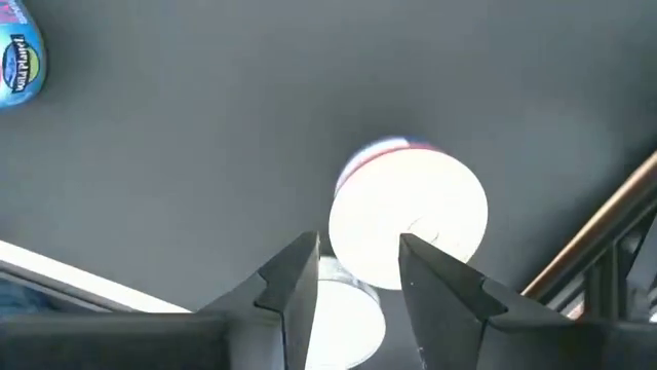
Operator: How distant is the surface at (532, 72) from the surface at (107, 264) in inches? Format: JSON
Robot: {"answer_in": 12.3}
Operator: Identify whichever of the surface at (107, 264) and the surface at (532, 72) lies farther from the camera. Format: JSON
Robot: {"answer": "surface at (107, 264)"}
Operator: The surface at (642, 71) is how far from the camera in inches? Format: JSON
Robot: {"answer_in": 7.1}
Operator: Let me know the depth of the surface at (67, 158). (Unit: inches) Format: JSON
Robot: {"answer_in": 8.4}
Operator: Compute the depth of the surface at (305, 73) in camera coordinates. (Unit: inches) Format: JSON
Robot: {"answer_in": 7.4}
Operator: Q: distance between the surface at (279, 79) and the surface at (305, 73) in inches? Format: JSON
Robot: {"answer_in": 0.6}
